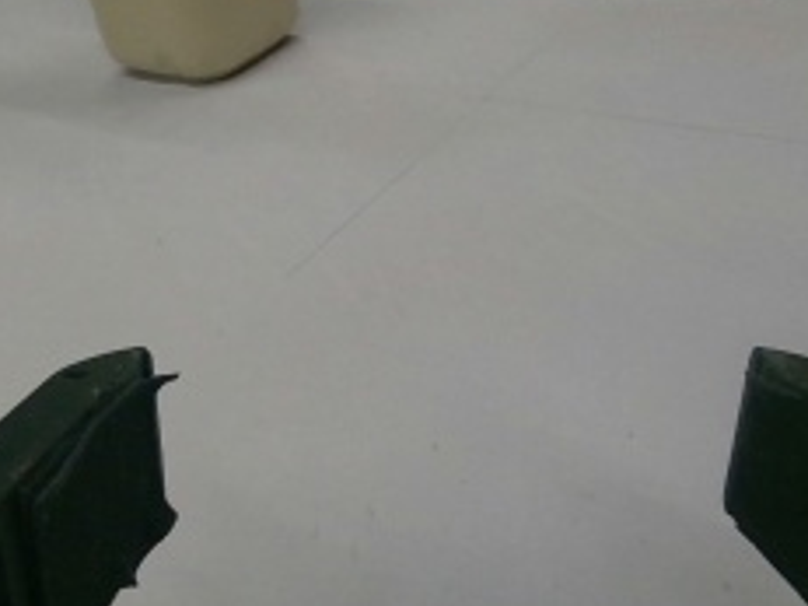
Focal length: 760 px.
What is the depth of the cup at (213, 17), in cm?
35.9
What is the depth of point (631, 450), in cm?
17.3
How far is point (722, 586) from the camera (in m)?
0.146
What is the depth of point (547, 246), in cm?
23.3
